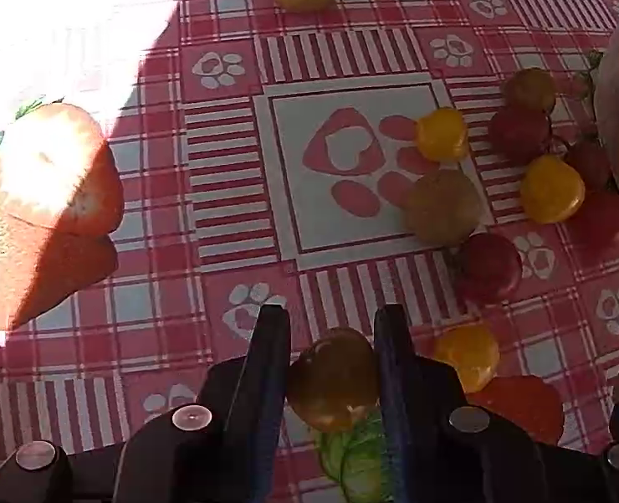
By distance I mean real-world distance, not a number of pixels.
(1) How far would I have to move to get from the point at (x=18, y=338) to the point at (x=299, y=250) in a straight line?
Solution: 9.4 centimetres
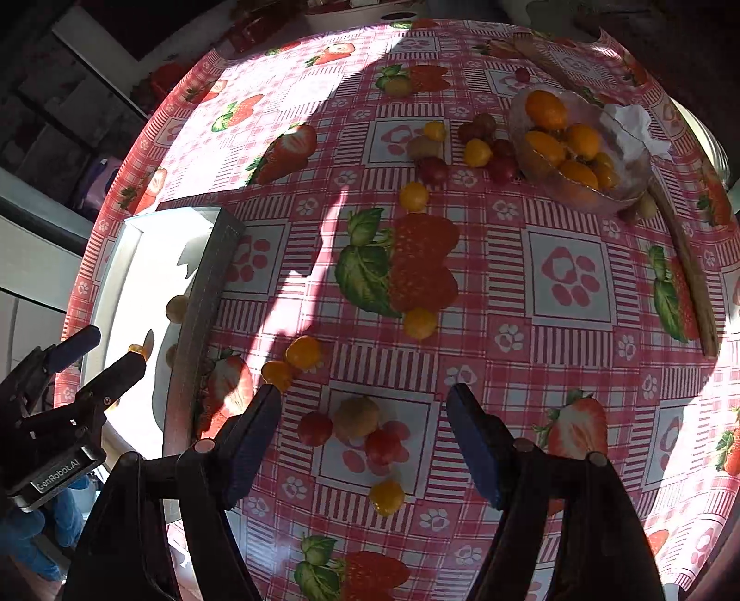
(2) How far would I have to move to get from the point at (x=381, y=358) to the point at (x=513, y=202) in a straight line?
Solution: 14.8 centimetres
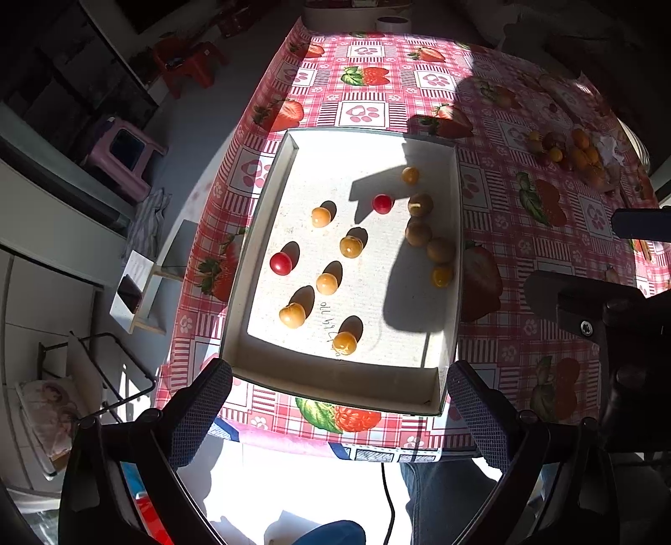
(3) How far would I have to move to get from the point at (x=142, y=271) to the point at (x=387, y=184) in a straight line?
Solution: 87.1 centimetres
